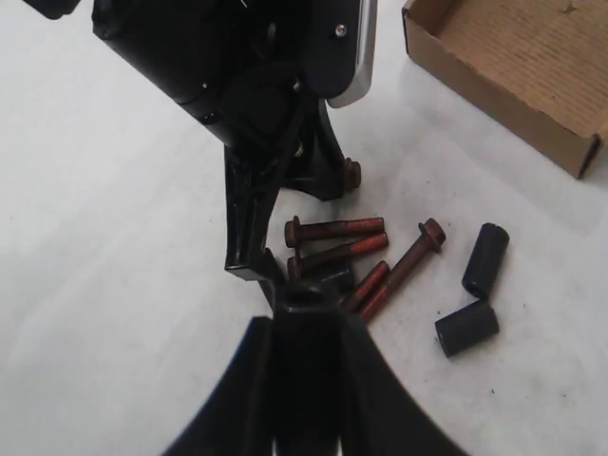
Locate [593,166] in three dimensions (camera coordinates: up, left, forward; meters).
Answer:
(0.024, -0.167, 0.285)

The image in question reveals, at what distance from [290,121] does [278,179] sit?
0.030 m

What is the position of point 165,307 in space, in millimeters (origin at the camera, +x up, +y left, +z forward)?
(-70, 105, 325)

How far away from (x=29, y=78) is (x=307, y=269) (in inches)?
14.61

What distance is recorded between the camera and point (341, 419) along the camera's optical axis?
0.345 ft

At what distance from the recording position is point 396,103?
34.5cm

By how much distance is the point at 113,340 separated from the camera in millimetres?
323

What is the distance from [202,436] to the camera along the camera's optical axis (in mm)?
74

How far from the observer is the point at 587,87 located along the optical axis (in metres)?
0.295

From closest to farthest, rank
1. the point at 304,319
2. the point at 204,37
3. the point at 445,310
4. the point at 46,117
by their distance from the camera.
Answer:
the point at 304,319 < the point at 204,37 < the point at 445,310 < the point at 46,117

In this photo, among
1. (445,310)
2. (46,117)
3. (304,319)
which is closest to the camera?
(304,319)

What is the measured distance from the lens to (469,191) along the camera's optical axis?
30.3cm

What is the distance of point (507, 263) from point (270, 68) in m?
0.179

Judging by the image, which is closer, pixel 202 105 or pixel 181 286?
pixel 202 105

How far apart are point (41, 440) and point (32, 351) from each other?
0.061m

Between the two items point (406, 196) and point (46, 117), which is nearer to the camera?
point (406, 196)

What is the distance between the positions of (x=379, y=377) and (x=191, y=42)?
0.159m

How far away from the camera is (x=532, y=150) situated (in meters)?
0.301

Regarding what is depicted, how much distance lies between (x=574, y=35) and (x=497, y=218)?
5.37 inches

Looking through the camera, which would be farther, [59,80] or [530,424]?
[59,80]

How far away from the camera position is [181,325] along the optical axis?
317 mm

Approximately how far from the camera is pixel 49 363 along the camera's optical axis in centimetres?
33.0

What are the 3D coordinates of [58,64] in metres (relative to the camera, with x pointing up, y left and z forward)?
(0.143, 0.261, 0.476)
